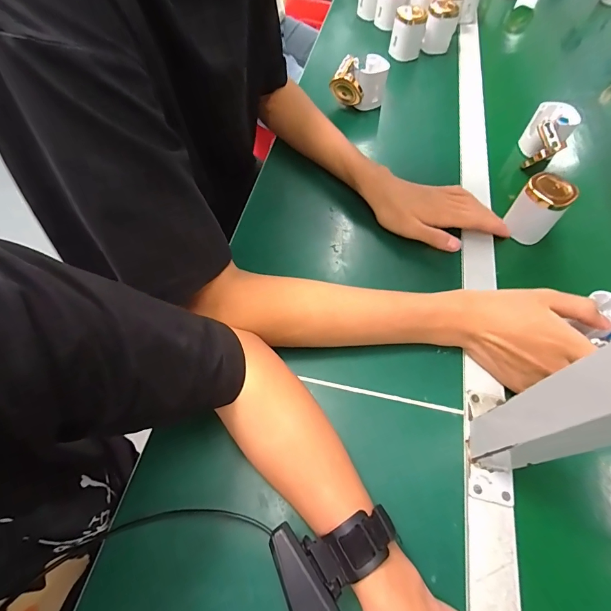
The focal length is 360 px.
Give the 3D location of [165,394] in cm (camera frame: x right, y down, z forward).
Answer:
(-9.5, 6.1, 24.4)

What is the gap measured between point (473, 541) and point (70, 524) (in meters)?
0.324

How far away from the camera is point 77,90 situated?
0.205 meters

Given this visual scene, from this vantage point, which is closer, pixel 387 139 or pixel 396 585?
pixel 396 585

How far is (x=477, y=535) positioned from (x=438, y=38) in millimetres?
873

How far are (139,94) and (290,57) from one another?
1.085 metres

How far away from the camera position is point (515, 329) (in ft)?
1.137

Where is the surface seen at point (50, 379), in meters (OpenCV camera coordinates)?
(-0.125, 0.036, 0.176)

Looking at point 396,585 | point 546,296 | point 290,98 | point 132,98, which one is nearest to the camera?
point 132,98

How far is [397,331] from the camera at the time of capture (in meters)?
0.372

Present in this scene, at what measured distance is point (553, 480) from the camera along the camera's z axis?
692 millimetres

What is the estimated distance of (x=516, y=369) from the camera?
34.9 centimetres

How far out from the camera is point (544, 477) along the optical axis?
706 mm

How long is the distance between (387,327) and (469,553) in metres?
0.204

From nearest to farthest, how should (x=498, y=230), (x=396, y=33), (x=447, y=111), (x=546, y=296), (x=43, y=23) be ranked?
(x=43, y=23)
(x=546, y=296)
(x=498, y=230)
(x=396, y=33)
(x=447, y=111)

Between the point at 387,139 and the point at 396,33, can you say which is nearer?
the point at 396,33

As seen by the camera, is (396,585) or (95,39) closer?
(95,39)

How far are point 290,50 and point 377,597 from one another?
139.0 cm

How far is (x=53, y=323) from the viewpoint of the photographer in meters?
0.174

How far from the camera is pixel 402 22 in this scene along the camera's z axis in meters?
0.687

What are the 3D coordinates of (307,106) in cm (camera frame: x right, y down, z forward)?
(0.3, -28.5, 51.5)

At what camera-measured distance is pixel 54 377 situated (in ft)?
0.584

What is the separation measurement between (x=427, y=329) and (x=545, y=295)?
0.387ft
